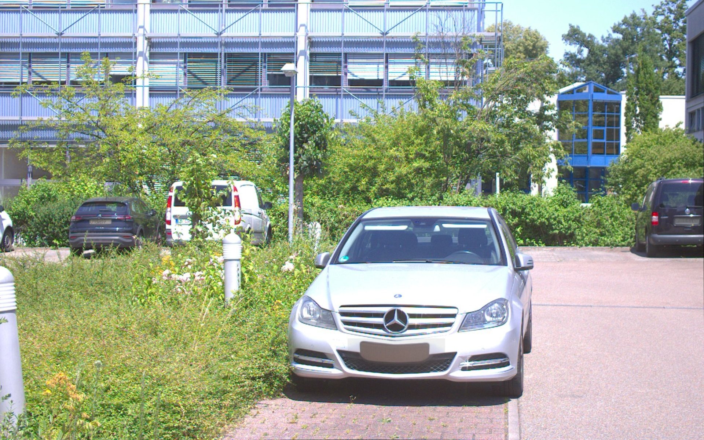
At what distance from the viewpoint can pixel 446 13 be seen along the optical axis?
45375 millimetres

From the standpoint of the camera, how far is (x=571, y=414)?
891 cm

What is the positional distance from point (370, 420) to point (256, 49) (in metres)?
38.5

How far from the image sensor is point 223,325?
32.6ft

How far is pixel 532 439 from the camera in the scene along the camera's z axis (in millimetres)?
8019

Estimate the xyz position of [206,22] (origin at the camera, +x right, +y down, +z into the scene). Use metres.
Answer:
(-5.31, -7.09, 46.59)

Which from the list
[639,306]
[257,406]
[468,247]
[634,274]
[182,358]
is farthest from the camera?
[634,274]

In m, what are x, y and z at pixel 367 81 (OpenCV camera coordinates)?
(0.69, -5.14, 48.63)

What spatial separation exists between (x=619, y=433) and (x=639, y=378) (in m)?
2.55

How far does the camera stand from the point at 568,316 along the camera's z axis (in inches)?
638

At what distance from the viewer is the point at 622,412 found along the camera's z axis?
29.6 ft

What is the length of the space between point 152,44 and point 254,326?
121 feet

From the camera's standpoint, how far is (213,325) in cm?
1003

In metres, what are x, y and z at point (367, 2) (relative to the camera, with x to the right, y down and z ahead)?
(0.66, -7.65, 45.30)

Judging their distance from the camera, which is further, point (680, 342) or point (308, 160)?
point (308, 160)

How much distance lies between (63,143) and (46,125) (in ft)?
30.4

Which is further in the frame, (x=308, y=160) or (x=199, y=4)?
(x=199, y=4)

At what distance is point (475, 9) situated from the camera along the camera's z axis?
45195 millimetres

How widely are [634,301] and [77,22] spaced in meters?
33.1

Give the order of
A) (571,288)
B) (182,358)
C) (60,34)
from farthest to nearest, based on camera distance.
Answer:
1. (60,34)
2. (571,288)
3. (182,358)

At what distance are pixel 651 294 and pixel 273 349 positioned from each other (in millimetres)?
11690

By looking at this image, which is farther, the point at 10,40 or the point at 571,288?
the point at 10,40

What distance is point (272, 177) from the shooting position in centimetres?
3803
